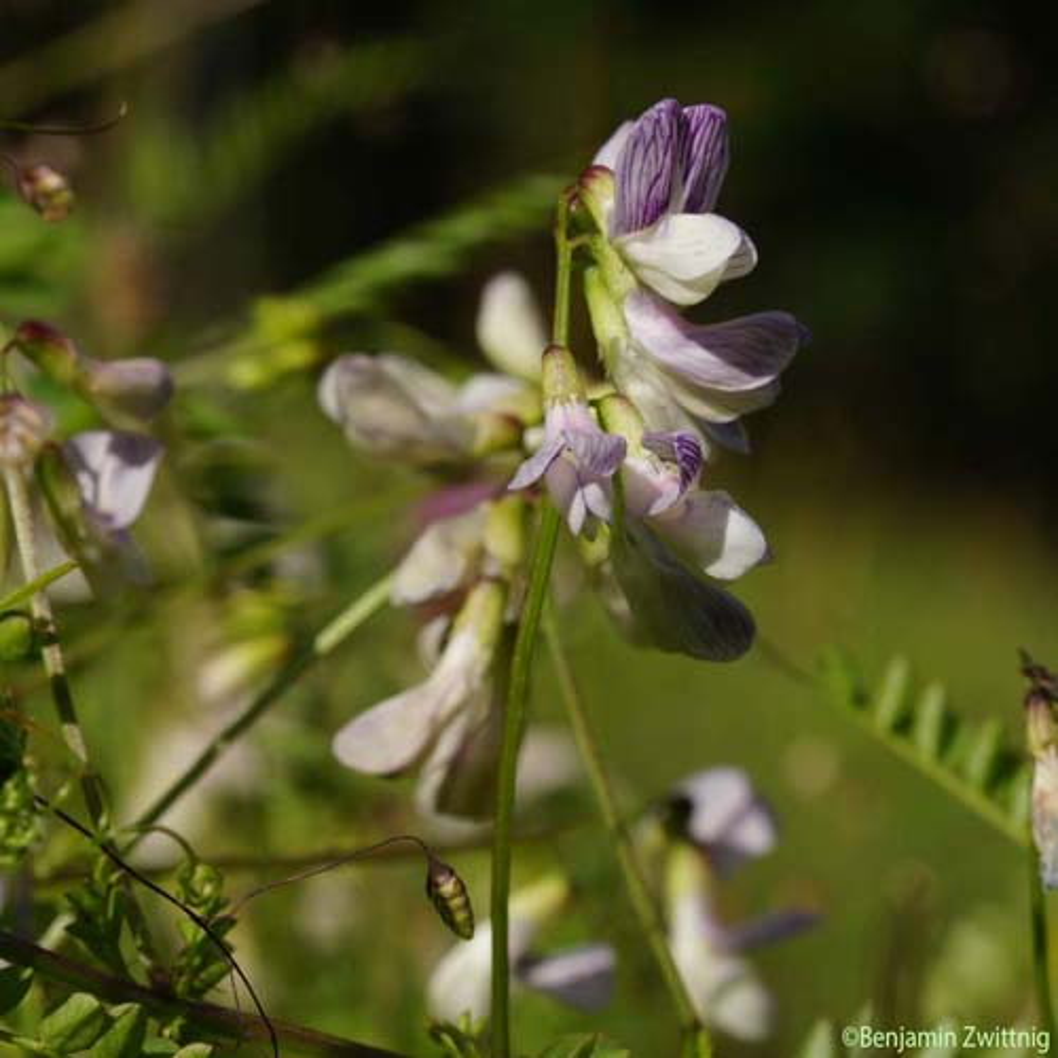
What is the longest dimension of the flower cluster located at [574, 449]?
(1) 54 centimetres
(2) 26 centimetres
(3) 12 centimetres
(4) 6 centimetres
(4)

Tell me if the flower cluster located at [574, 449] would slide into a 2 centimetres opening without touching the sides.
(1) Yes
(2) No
(2)

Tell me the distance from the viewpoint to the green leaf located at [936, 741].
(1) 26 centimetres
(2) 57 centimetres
(1)

